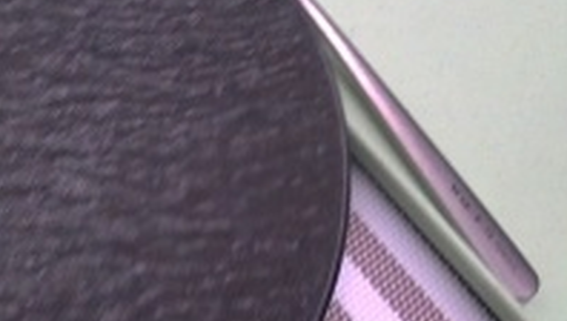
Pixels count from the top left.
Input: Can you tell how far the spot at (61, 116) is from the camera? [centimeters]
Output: I'd say 15.1 centimeters.
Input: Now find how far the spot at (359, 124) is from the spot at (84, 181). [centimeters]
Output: I get 8.4 centimeters.
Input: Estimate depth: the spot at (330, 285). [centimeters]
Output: Estimated at 14.2 centimeters.
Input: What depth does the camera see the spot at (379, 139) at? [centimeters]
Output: It's roughly 18.7 centimeters from the lens.
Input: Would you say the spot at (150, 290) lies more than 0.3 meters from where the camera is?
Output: no
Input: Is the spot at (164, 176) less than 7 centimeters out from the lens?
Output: no
